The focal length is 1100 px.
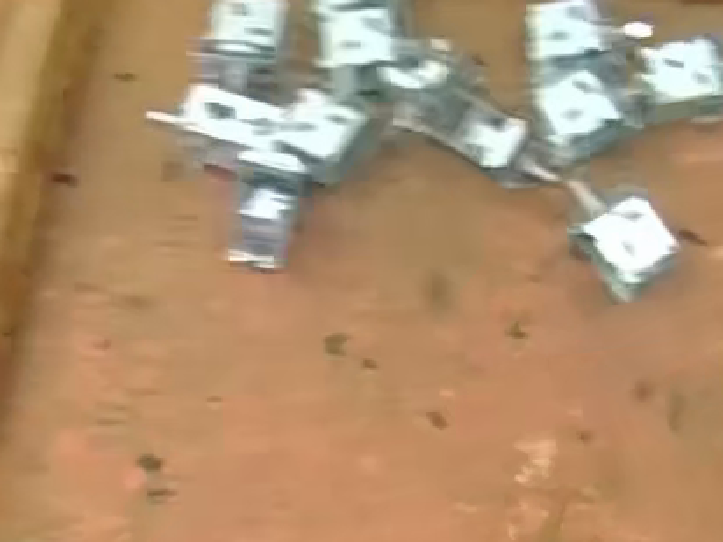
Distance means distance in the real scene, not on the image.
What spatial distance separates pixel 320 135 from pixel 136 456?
16.0cm

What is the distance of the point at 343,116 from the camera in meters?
0.511

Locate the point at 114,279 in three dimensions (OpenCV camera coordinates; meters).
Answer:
(-0.107, 0.006, 0.518)

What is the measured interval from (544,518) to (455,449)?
1.93 inches

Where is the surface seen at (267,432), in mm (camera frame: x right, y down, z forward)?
(-39, 71, 485)

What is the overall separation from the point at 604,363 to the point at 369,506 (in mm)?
120

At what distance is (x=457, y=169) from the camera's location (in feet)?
1.684

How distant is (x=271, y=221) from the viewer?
0.496m

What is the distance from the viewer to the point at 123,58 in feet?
1.841

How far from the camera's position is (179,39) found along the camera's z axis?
1.846 feet

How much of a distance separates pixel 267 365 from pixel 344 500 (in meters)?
0.070

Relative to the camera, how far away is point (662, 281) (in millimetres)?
489

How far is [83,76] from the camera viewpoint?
0.558 meters

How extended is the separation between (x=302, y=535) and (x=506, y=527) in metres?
0.086

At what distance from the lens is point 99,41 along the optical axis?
1.850ft

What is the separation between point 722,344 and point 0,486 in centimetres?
31.2

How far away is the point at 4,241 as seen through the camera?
0.517 meters

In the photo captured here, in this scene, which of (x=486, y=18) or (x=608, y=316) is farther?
(x=486, y=18)

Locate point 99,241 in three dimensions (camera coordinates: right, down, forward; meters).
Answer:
(-0.115, -0.012, 0.528)

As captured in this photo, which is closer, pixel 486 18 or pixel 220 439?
pixel 220 439
